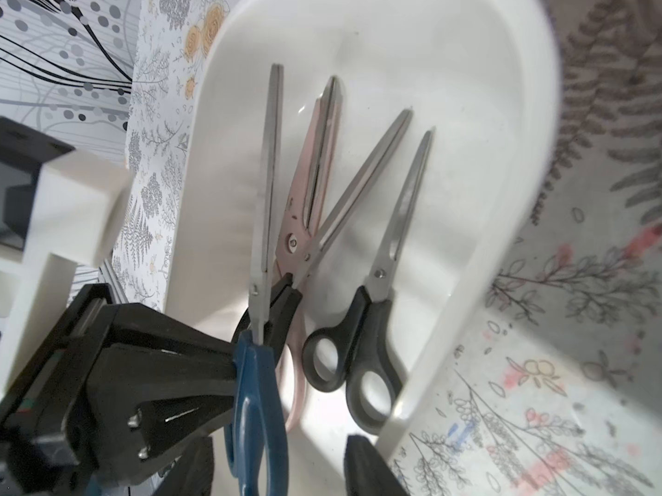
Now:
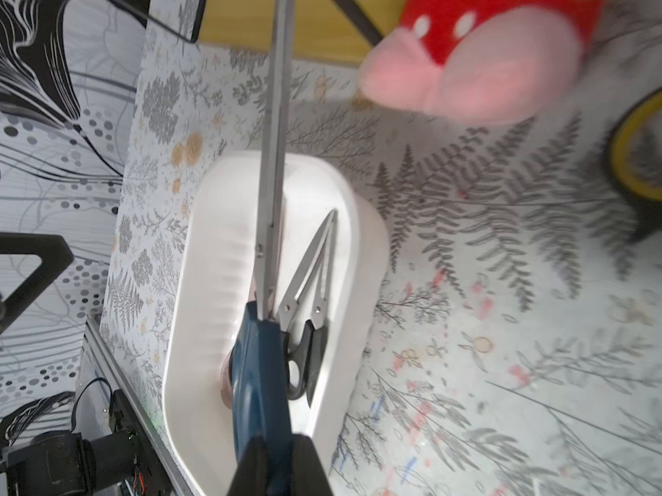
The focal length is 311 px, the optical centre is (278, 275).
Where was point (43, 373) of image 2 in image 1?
hidden
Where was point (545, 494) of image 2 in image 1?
out of view
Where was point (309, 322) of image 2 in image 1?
[363, 290]
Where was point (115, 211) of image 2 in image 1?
[125, 126]
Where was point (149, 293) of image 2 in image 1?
[158, 227]
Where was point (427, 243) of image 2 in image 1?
[630, 170]
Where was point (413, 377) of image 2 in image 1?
[542, 407]
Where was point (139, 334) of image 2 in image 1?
[148, 273]
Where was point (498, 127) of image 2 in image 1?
out of view
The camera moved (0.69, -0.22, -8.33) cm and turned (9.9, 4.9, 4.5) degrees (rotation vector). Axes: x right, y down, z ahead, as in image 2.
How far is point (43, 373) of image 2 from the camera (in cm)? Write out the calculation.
In image 1: hidden, so can't triangulate
Depth ~ 66.1 cm
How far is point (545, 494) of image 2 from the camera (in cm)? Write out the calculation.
In image 1: out of view, so can't triangulate
Depth ~ 15.4 cm
